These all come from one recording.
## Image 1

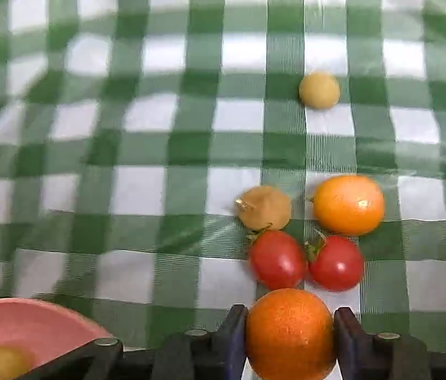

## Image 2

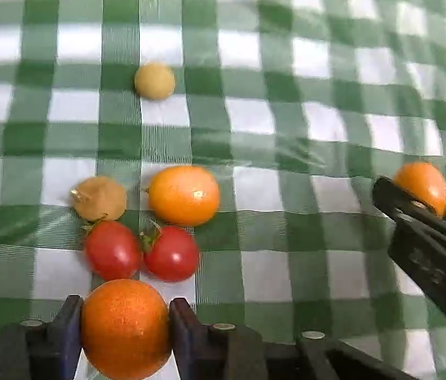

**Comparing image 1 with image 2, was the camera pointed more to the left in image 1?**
Yes.

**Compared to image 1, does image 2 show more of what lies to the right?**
Yes.

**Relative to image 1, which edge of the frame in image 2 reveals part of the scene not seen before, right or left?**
Right.

